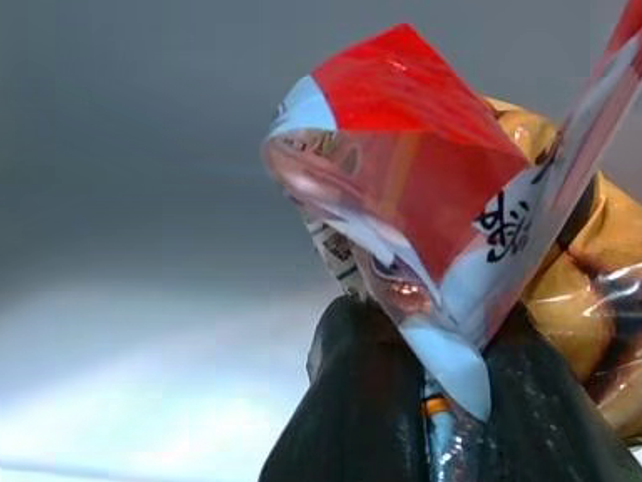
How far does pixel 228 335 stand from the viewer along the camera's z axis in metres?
0.266

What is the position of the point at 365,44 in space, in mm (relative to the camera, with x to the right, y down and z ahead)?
(7, -28, 98)

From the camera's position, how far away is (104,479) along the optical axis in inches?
8.66

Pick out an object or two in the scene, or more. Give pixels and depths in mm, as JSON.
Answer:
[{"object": "crinkled frozen-food packet", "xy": [510, 255], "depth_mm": 75}]

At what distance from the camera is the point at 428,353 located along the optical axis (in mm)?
69

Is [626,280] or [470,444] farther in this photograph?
[626,280]

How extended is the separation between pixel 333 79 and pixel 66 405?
193 millimetres

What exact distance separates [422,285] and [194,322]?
20.8 centimetres

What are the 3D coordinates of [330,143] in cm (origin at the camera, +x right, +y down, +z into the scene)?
(0.1, -1.2, 8.2)

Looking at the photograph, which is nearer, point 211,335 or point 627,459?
point 627,459

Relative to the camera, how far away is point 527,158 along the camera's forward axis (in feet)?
0.269

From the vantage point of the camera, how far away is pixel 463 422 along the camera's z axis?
66 mm

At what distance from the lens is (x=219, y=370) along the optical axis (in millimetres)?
253

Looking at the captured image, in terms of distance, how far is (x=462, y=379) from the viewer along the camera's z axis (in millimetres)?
67

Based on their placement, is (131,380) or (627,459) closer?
(627,459)

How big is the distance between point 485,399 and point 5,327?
0.798 feet

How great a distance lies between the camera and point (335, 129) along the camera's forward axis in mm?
82
